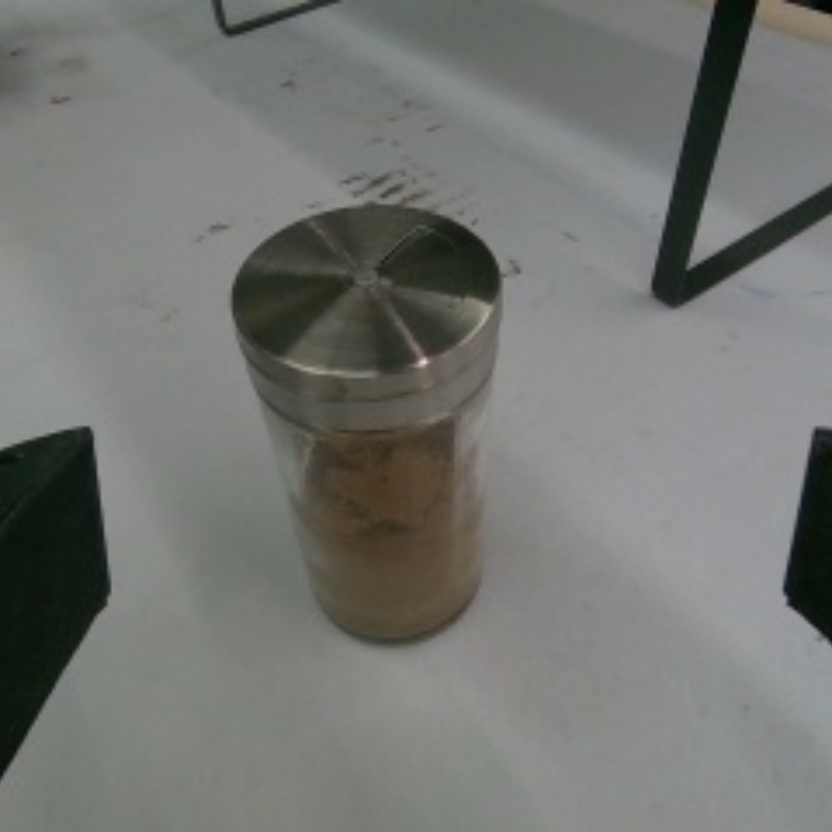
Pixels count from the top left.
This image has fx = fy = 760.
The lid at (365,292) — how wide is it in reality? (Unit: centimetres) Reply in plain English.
The real-world width of the lid at (365,292) is close to 4.6cm.
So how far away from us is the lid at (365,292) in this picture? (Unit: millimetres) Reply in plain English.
The distance between the lens and the lid at (365,292) is 133mm.
